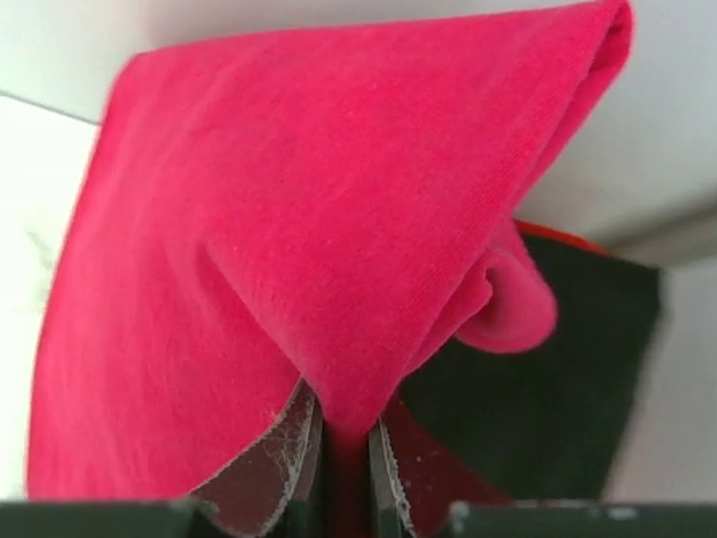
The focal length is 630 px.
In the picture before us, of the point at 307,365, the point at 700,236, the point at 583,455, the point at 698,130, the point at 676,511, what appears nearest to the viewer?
the point at 676,511

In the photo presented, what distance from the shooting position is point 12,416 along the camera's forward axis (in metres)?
0.342

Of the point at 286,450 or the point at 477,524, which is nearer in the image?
the point at 477,524

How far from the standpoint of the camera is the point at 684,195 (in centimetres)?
33.4

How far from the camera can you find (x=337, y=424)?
0.116 meters

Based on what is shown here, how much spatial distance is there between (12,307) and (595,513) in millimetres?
385

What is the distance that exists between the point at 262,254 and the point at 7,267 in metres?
0.271

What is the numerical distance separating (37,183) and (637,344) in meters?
0.346

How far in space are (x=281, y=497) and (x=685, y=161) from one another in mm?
291

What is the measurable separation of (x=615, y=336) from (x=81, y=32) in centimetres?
29.3

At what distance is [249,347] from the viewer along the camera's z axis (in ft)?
0.550

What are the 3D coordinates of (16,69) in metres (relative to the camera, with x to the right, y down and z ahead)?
(-0.190, -0.110, 0.350)

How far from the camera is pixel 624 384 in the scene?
296 millimetres

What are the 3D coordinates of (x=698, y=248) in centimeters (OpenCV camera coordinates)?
(18.8, -1.1, 34.6)

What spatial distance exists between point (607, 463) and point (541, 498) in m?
0.036

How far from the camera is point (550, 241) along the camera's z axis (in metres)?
0.314

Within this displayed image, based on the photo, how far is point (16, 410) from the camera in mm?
343

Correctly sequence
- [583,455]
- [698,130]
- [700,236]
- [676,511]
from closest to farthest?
[676,511]
[698,130]
[583,455]
[700,236]

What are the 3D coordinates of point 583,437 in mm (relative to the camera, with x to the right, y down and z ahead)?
(108, 81, 297)

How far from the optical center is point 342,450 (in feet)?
0.372

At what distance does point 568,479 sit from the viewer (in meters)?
0.298

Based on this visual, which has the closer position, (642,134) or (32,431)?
(642,134)

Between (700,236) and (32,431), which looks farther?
(700,236)
